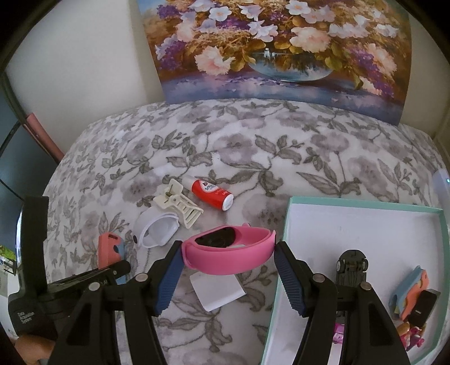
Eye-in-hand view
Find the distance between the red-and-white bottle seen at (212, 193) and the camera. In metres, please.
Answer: 0.205
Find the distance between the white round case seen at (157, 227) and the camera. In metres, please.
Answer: 0.207
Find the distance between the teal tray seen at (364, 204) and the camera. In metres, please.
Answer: 0.155
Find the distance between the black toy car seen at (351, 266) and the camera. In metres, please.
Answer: 0.128
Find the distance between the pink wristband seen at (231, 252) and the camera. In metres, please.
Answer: 0.095
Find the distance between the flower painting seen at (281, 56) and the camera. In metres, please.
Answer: 0.240
